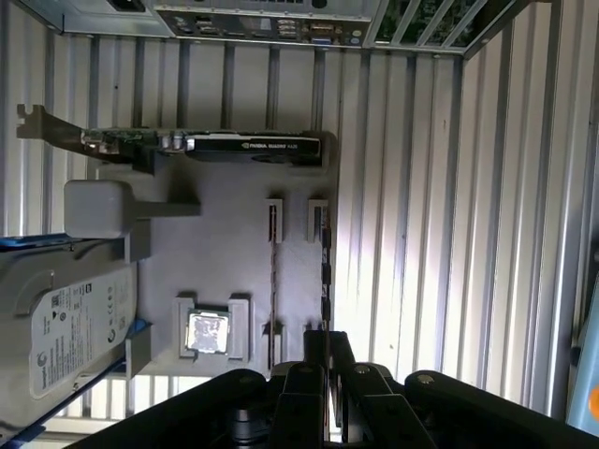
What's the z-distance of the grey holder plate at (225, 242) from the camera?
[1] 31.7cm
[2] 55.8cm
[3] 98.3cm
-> [1]
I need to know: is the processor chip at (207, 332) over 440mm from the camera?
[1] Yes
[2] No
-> [2]
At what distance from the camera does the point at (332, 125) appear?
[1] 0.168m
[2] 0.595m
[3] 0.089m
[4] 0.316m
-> [4]
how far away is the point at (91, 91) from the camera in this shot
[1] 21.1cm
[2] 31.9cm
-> [2]
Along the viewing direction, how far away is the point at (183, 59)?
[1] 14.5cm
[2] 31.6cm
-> [2]
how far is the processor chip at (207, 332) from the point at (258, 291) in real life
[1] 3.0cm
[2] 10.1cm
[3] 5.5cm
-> [3]
